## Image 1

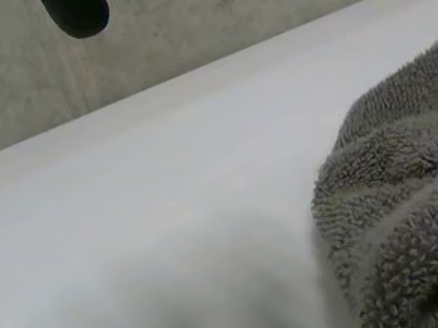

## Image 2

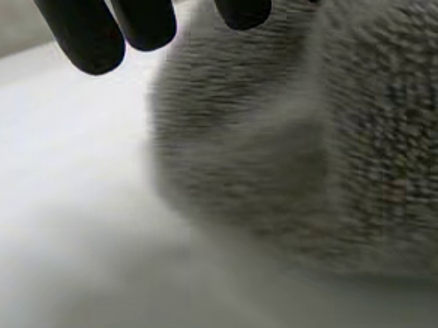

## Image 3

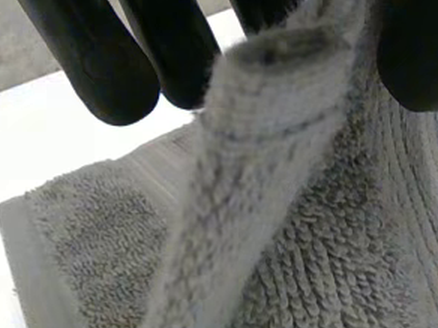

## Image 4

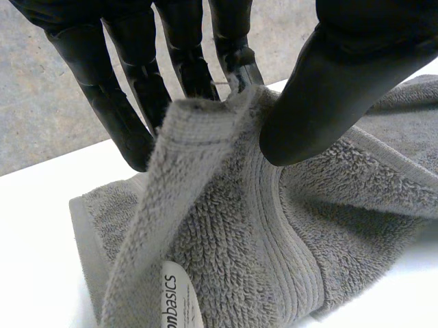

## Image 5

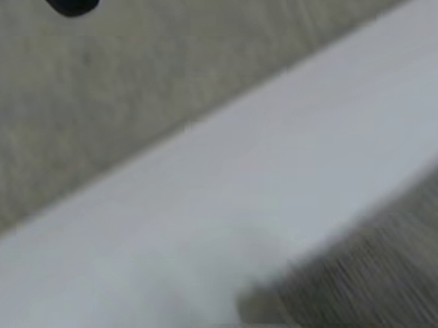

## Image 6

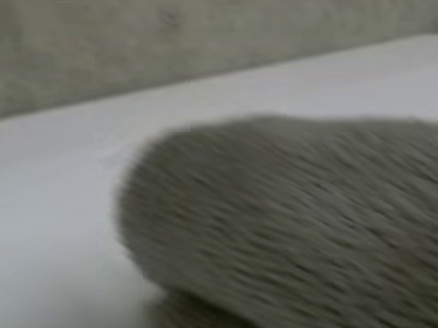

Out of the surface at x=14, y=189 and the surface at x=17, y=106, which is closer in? The surface at x=14, y=189
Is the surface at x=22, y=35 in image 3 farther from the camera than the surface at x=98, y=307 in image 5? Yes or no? Yes
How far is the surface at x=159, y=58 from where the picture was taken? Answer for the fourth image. 60.8 cm
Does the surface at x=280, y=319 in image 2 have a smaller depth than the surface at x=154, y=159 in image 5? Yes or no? Yes
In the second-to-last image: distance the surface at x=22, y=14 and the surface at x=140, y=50 10.2 cm
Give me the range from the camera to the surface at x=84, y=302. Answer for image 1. 33.1 cm
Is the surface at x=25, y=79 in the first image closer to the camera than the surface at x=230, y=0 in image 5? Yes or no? No
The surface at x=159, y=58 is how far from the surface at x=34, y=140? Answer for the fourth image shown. 31.3 cm
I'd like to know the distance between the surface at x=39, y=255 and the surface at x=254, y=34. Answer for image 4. 68.4 cm
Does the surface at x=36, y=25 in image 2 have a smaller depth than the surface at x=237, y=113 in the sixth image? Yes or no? No
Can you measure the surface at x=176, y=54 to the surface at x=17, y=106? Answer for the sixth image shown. 18.1 cm
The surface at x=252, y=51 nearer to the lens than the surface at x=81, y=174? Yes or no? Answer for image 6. No
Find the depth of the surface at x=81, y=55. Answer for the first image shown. 66.1 cm
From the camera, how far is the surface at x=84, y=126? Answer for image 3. 50.3 cm
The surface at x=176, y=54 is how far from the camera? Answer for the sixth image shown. 68.4 cm
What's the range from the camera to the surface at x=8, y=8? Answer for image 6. 58.5 cm
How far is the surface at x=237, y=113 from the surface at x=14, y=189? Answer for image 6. 21.5 cm
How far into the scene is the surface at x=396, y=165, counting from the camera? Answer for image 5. 35.9 cm
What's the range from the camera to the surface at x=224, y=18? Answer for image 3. 64.3 cm
